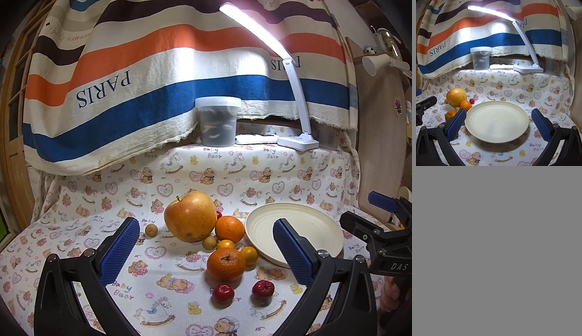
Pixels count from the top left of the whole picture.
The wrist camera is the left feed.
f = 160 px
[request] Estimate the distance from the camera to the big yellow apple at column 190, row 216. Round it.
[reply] Approximately 22 centimetres.
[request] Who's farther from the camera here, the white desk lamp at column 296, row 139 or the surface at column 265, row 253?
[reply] The white desk lamp at column 296, row 139.
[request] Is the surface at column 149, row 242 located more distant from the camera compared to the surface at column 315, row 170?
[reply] No.
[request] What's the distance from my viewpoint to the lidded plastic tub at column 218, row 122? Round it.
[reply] Approximately 32 centimetres.
